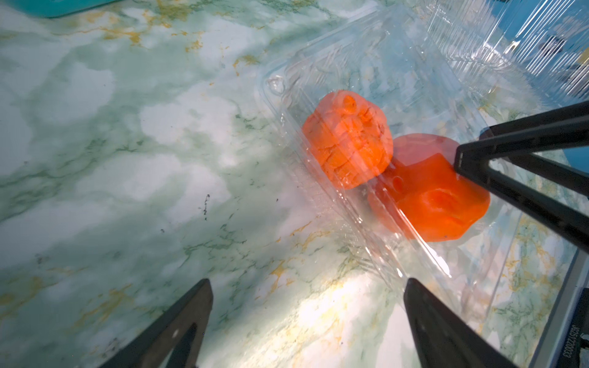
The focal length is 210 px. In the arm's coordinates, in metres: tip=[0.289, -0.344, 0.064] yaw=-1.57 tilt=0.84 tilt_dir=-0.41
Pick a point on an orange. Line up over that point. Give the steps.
Orange: at (346, 132)
Spot straight below the gripper: (274, 272)
Error right in the picture ≈ 0.029 m
Error up in the picture ≈ 0.080 m
Picture right, in the arm's axes = (cos(yaw), sin(yaw)) = (cos(-1.57), sin(-1.57)) = (0.001, -1.000)
Picture up, in the arm's axes = (-sin(yaw), cos(yaw)) = (1.000, 0.001)
Move = error right * picture right + error up * picture up = 0.029 * (0.001, -1.000) + 0.080 * (1.000, 0.001) = (0.080, -0.029) m
New position = tip + move = (0.289, -0.344) + (0.080, -0.029) = (0.369, -0.373) m
Length of the move = sqrt(0.080^2 + (-0.029)^2) = 0.085 m
Lined up already (within 0.02 m)? 0.085 >= 0.02, so no
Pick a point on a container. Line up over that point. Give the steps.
Container: at (377, 58)
Spot straight below the gripper: (274, 272)
Error right in the picture ≈ 0.108 m
Error up in the picture ≈ 0.201 m
Picture right, in the arm's axes = (cos(yaw), sin(yaw)) = (cos(-1.57), sin(-1.57)) = (0.001, -1.000)
Picture up, in the arm's axes = (-sin(yaw), cos(yaw)) = (1.000, 0.001)
Move = error right * picture right + error up * picture up = 0.108 * (0.001, -1.000) + 0.201 * (1.000, 0.001) = (0.201, -0.108) m
New position = tip + move = (0.289, -0.344) + (0.201, -0.108) = (0.490, -0.452) m
Length of the move = sqrt(0.201^2 + (-0.108)^2) = 0.228 m
Lined up already (within 0.02 m)? 0.228 >= 0.02, so no
